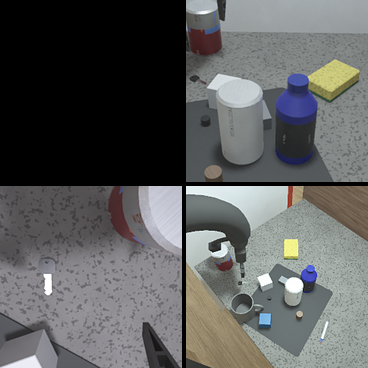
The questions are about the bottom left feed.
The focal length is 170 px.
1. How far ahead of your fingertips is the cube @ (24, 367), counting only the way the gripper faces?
3.2 centimeters
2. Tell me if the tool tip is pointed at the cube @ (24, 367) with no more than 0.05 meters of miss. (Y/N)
N
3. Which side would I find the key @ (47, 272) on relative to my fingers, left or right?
left
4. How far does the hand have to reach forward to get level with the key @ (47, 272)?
9.2 centimeters
